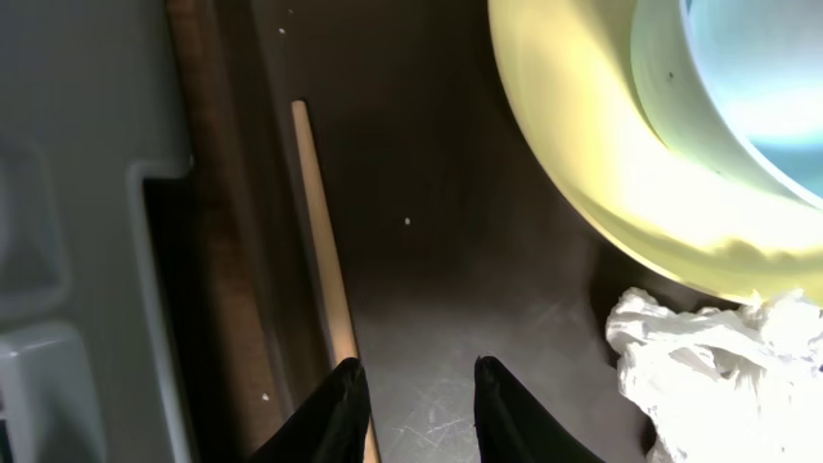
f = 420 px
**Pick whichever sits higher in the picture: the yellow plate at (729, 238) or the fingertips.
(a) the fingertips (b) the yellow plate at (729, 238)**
(b)

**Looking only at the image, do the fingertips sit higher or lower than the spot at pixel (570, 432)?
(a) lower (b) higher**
(b)

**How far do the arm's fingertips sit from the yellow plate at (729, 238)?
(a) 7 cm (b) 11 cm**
(b)

